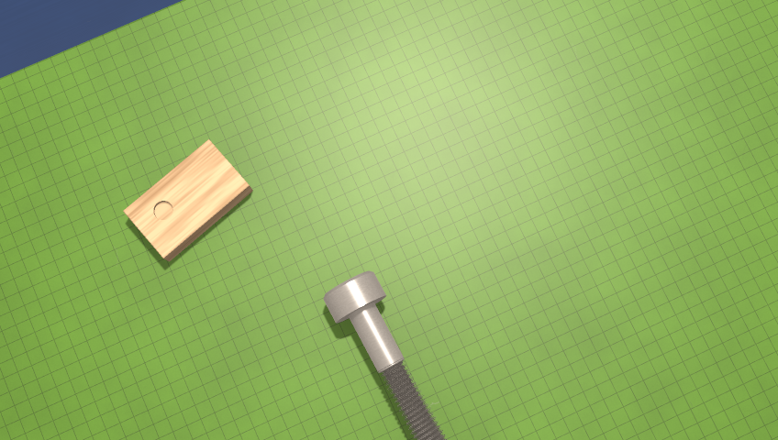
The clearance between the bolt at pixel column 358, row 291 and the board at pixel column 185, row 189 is 9 cm.
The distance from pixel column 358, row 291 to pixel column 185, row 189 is 14 cm.
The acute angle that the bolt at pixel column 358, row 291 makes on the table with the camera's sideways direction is 62 deg.
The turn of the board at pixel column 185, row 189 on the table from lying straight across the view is 41 deg.
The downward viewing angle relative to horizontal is 80 deg.
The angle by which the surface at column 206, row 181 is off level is 0 deg.
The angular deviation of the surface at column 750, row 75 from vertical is 90 deg.
